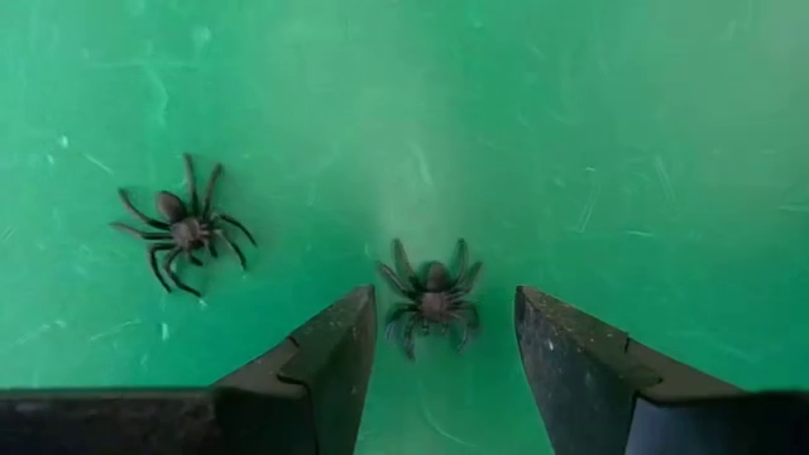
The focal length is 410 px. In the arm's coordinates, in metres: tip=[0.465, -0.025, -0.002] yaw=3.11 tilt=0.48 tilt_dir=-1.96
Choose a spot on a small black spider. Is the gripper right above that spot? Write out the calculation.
Small black spider: pixel (431, 305)
Where the gripper would land: (444, 302)
Offset right in the picture ≈ -0.003 m
Offset up in the picture ≈ -0.001 m
Picture right, in the arm's axes = (cos(yaw), sin(yaw)) = (cos(3.11), sin(3.11)) = (-1.000, 0.032)
Picture up, in the arm's axes = (-sin(yaw), cos(yaw)) = (-0.032, -1.000)
Move = offset right × picture right + offset up × picture up = -0.003 × (-1.000, 0.032) + (-0.001) × (-0.032, -1.000) = (0.003, 0.001) m
Target = tip + move = (0.465, -0.025) + (0.003, 0.001) = (0.468, -0.024) m
Length of the move = √(0.003² + 0.001²) = 0.003 m
Lined up (within 0.02 m)? 0.003 < 0.02, so yes
